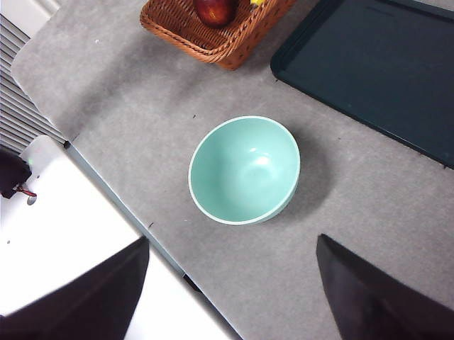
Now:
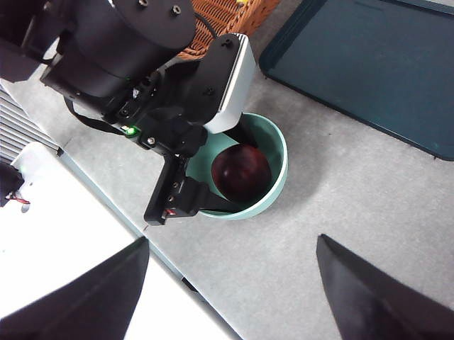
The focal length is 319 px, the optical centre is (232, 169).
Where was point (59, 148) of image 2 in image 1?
[66, 142]
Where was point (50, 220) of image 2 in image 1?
[56, 213]
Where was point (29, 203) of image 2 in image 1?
[36, 196]
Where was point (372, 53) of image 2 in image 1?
[384, 59]
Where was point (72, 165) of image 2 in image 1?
[80, 159]
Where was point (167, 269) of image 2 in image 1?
[169, 267]
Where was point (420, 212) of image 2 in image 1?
[428, 220]
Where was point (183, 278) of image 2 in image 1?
[185, 275]
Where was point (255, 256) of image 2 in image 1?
[260, 258]
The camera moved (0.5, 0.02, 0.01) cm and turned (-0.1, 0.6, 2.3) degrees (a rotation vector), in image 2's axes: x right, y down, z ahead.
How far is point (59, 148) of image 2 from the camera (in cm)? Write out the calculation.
Match in image 1: (66, 142)
Lens distortion: small
Without the rotation = (66, 142) rotated by (0.1, -0.6, -2.3) degrees = (61, 148)
Parallax in x = 61 − 59 = 2 px, too small to triangulate
Depth ≈ 52.7 cm
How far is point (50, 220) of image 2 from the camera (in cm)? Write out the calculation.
Match in image 1: (56, 213)
Lens distortion: small
Without the rotation = (56, 213) rotated by (0.1, -0.6, -2.3) degrees = (54, 220)
Parallax in x = 54 − 50 = 4 px, too small to triangulate
Depth ≈ 46.4 cm
